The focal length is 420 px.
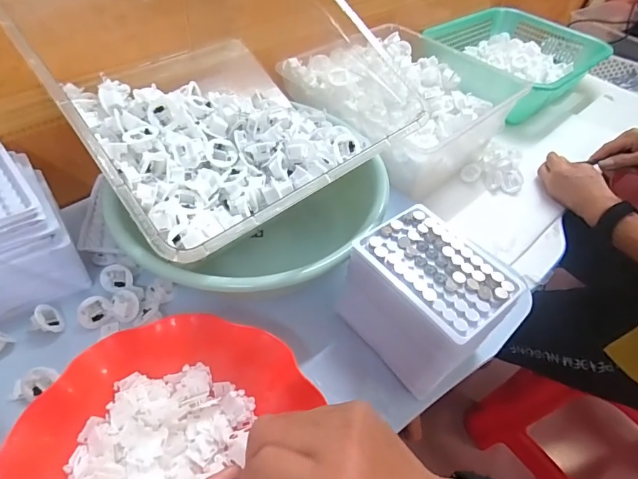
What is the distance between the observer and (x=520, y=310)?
18.78 inches

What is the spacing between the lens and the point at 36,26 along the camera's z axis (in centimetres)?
44.1

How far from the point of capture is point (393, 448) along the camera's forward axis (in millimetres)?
212

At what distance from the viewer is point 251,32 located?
2.418 ft

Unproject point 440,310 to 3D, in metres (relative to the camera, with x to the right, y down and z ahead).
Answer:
(0.101, 0.059, 0.348)

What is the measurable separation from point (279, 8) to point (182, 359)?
1.988 feet

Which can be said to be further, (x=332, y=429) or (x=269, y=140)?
(x=269, y=140)

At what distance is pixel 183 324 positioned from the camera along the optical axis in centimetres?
37.2

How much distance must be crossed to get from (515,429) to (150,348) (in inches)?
35.27

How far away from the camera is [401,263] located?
37.6 centimetres

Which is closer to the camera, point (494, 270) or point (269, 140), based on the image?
point (494, 270)

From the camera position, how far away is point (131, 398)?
0.353m

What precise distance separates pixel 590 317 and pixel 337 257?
50.3 cm

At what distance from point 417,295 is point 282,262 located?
23.9 cm

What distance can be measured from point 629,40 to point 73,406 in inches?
60.12

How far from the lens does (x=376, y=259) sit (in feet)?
1.233

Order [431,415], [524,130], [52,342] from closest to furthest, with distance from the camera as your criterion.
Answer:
[52,342]
[524,130]
[431,415]

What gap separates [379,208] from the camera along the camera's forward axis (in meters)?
0.445

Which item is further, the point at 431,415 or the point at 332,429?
the point at 431,415

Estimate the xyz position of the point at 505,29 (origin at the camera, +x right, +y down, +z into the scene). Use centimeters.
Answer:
(45.4, -51.3, 102.6)

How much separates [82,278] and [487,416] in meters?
0.946

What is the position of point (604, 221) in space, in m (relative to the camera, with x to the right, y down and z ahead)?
(0.425, -0.027, 0.625)

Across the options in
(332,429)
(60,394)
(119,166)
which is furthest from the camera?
(119,166)
